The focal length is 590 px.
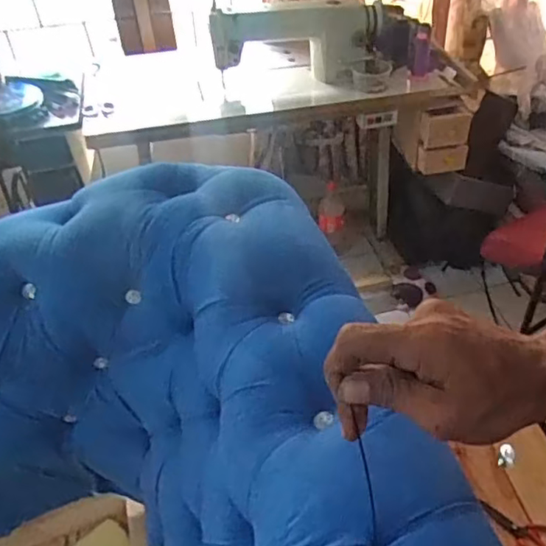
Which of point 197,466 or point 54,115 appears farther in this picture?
point 54,115

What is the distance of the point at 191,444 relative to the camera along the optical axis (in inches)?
30.39

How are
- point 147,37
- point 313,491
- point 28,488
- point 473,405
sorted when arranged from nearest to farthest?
point 473,405 < point 313,491 < point 28,488 < point 147,37

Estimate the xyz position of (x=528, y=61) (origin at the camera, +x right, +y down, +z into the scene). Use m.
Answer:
(0.917, -0.757, 1.939)

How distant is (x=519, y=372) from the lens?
1.072 ft

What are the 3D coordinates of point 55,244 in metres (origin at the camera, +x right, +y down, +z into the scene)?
(-0.303, -0.045, 0.875)

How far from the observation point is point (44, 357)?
2.964ft

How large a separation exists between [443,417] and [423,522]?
224 millimetres

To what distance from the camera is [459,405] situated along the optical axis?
0.322 metres

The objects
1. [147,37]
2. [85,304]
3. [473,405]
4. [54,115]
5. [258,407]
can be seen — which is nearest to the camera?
[473,405]

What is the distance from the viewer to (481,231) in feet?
6.218

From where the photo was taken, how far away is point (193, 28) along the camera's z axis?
1.760m

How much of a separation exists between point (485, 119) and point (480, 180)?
20.1cm

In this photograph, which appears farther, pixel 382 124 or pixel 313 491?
pixel 382 124

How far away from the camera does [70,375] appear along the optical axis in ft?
3.042

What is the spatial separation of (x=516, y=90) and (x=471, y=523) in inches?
64.80

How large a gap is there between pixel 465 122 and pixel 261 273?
1.070 m

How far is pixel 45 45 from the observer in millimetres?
1716

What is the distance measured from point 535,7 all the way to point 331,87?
0.890m

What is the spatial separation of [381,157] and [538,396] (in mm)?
1412

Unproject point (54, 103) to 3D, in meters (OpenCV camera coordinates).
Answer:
(-0.532, -0.424, 1.482)

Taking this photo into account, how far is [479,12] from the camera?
1.819 meters
